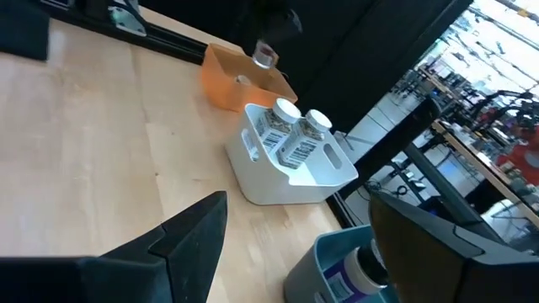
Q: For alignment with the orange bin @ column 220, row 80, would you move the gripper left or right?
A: left
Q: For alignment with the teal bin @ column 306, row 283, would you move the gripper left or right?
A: right
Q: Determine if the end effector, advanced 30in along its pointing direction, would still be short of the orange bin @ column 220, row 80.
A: no
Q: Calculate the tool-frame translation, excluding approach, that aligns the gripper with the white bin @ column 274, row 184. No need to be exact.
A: left: 1cm and down: 11cm
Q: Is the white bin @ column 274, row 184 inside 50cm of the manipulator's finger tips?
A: yes
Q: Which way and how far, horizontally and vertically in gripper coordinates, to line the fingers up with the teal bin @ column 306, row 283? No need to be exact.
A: right: 2cm and down: 17cm
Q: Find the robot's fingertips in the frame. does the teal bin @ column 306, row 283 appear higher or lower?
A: lower
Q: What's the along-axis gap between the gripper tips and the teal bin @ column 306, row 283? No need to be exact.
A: around 12cm
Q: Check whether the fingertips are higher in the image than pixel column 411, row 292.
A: yes
